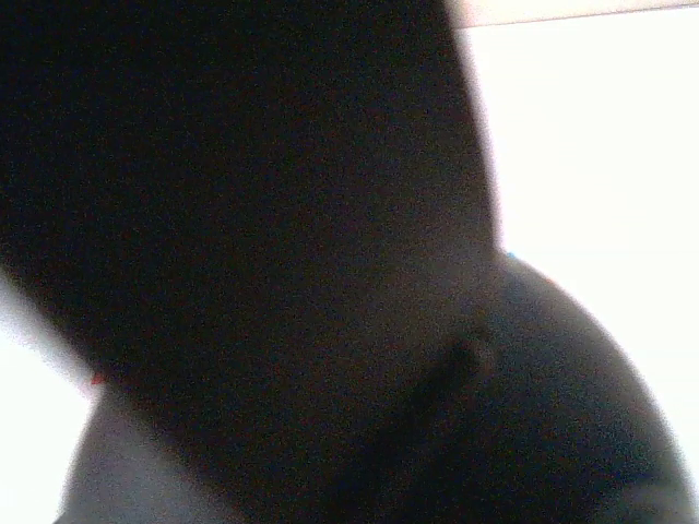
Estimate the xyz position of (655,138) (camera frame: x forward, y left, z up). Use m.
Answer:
(0.306, -0.223, 0.089)

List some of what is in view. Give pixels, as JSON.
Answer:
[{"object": "brush", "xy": [274, 217]}]

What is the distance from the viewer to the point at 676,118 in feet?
1.020

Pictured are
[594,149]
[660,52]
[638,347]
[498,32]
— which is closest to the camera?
[638,347]

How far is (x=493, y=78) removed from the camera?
1.236 feet

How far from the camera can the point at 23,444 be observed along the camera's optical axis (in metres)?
0.304

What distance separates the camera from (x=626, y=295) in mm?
257

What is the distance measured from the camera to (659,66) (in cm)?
33.9

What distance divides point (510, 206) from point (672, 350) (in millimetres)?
130

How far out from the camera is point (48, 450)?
0.975ft

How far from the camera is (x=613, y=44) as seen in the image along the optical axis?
0.362m

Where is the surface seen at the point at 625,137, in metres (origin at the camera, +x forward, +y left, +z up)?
(0.313, -0.205, 0.092)

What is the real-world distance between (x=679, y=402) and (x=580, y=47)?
0.988 feet

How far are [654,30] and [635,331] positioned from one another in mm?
279

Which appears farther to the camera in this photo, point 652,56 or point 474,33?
point 474,33

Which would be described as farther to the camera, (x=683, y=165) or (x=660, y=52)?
(x=660, y=52)

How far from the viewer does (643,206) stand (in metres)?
0.283

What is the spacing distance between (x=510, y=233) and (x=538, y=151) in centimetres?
7.8
